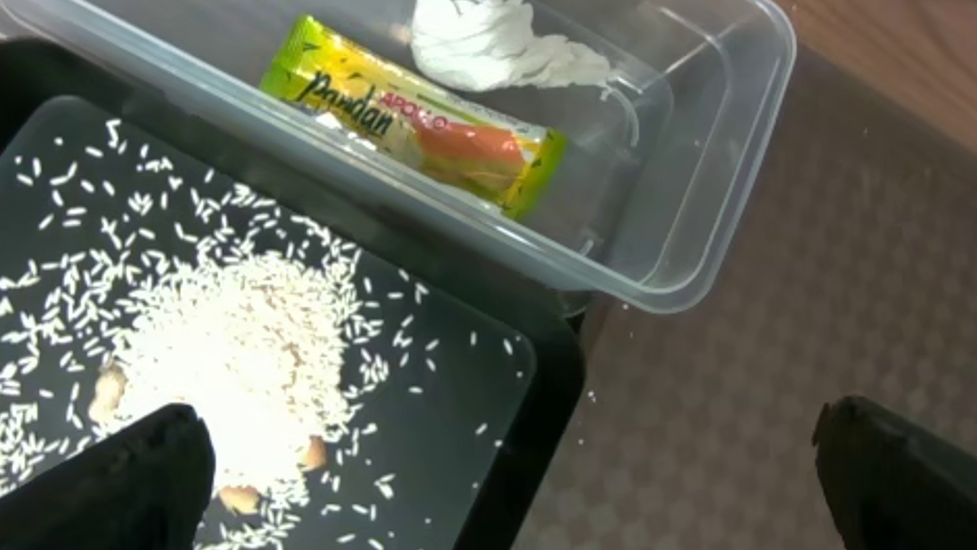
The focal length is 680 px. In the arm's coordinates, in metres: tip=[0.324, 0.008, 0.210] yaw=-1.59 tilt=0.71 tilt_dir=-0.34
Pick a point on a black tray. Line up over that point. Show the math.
Black tray: pixel (28, 102)
Spot straight below the gripper: (380, 371)
Error right in the image ≈ -0.152 m
Error up in the image ≈ 0.109 m
Image right, in the arm's axes = (cos(yaw), sin(yaw)) = (cos(-1.59), sin(-1.59)) = (-0.019, -1.000)
Image up, in the arm's axes = (-sin(yaw), cos(yaw)) = (1.000, -0.019)
Move = error right · image right + error up · image up = -0.152 · (-0.019, -1.000) + 0.109 · (1.000, -0.019) = (0.112, 0.150) m
Target = tip + move = (0.324, 0.008) + (0.112, 0.150) = (0.436, 0.158) m
Length of the move = √(0.112² + 0.150²) = 0.187 m
Already lined up (within 0.02 m)? 0.187 ≥ 0.02, so no
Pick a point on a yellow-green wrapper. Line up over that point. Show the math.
Yellow-green wrapper: pixel (492, 154)
Spot straight below the gripper: (380, 371)
Error right in the image ≈ 0.045 m
Error up in the image ≈ 0.097 m
Image right, in the arm's axes = (cos(yaw), sin(yaw)) = (cos(-1.59), sin(-1.59)) = (-0.019, -1.000)
Image up, in the arm's axes = (-sin(yaw), cos(yaw)) = (1.000, -0.019)
Move = error right · image right + error up · image up = 0.045 · (-0.019, -1.000) + 0.097 · (1.000, -0.019) = (0.096, -0.047) m
Target = tip + move = (0.324, 0.008) + (0.096, -0.047) = (0.420, -0.039) m
Length of the move = √(0.096² + (-0.047)²) = 0.107 m
Already lined up (within 0.02 m)? 0.107 ≥ 0.02, so no
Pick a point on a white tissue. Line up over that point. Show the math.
White tissue: pixel (478, 50)
Spot straight below the gripper: (380, 371)
Error right in the image ≈ 0.034 m
Error up in the image ≈ 0.141 m
Image right, in the arm's axes = (cos(yaw), sin(yaw)) = (cos(-1.59), sin(-1.59)) = (-0.019, -1.000)
Image up, in the arm's axes = (-sin(yaw), cos(yaw)) = (1.000, -0.019)
Move = error right · image right + error up · image up = 0.034 · (-0.019, -1.000) + 0.141 · (1.000, -0.019) = (0.140, -0.037) m
Target = tip + move = (0.324, 0.008) + (0.140, -0.037) = (0.464, -0.029) m
Length of the move = √(0.140² + (-0.037)²) = 0.145 m
Already lined up (within 0.02 m)? 0.145 ≥ 0.02, so no
